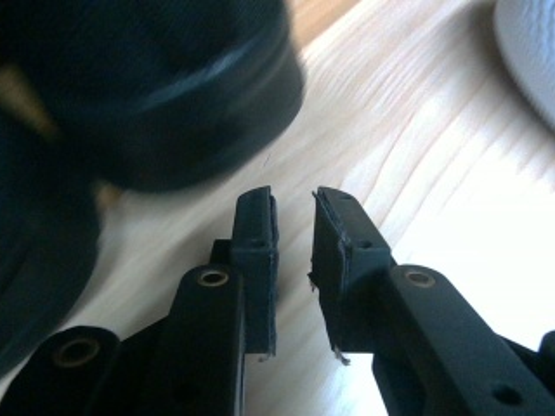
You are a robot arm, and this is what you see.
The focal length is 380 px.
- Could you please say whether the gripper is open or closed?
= Slightly open
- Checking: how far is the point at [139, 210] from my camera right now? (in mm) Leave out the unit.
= 133
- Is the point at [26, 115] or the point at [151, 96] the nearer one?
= point at [151, 96]
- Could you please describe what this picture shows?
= A close-up view of a dark two-jawed gripper over a pale surface, with blurry dark rounded objects at the upper left and part of a pale rounded object at the upper right.
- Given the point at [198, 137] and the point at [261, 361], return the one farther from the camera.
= point at [261, 361]
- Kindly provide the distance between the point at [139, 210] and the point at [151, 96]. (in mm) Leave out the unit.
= 58
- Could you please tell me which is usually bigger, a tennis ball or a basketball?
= A basketball
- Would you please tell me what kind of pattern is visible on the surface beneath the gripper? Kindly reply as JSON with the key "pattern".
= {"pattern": "wood grain"}
